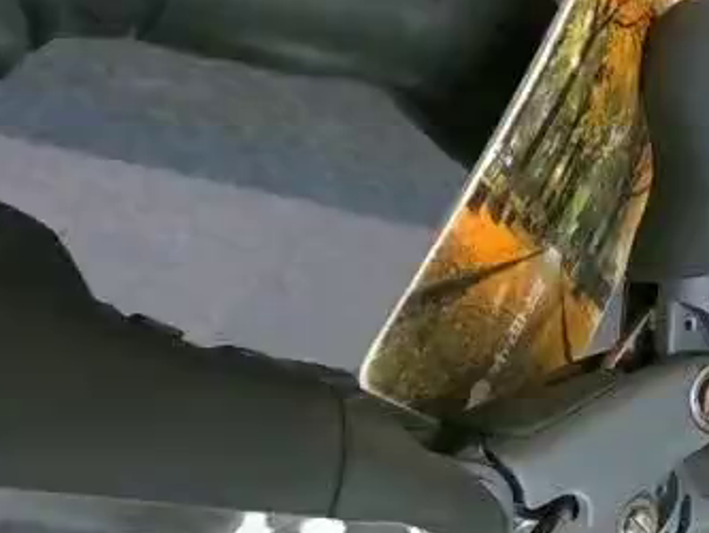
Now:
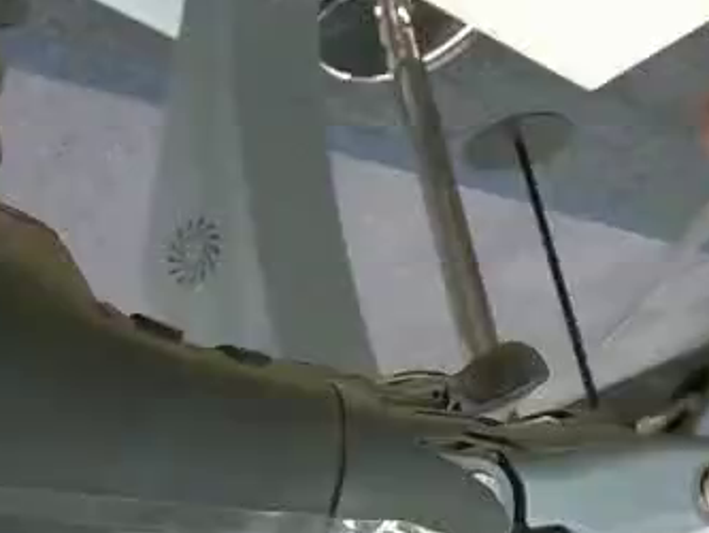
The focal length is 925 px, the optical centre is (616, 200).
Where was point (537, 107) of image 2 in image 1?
out of view
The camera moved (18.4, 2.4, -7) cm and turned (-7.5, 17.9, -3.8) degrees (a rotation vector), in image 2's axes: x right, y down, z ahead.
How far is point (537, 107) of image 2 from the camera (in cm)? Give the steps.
Match in image 1: out of view, so can't triangulate
Depth by eye: about 226.3 cm
